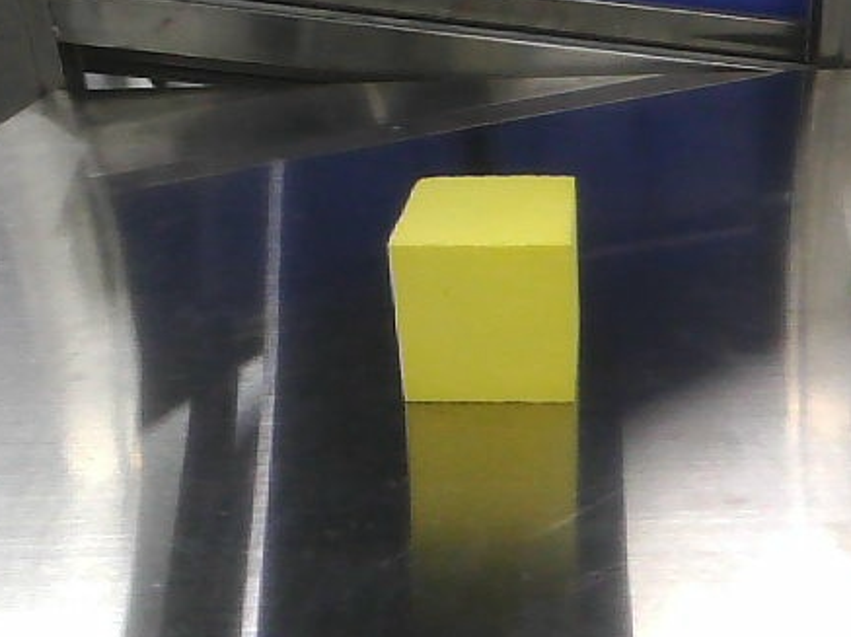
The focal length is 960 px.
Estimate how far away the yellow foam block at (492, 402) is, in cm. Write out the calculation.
Edges: (406, 402), (579, 402)
Actual size ≈ 5.9 cm
Size in pixels = 579 - 406 = 173 px
Distance from the camera = focal length · actual size / size in pixels = 960 · 5.9 / 173 = 32.7 cm
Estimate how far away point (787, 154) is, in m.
0.83
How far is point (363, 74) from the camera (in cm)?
72.1
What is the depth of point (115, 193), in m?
0.79
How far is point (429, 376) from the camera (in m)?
0.33
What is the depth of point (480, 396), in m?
0.33
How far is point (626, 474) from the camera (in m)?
0.30
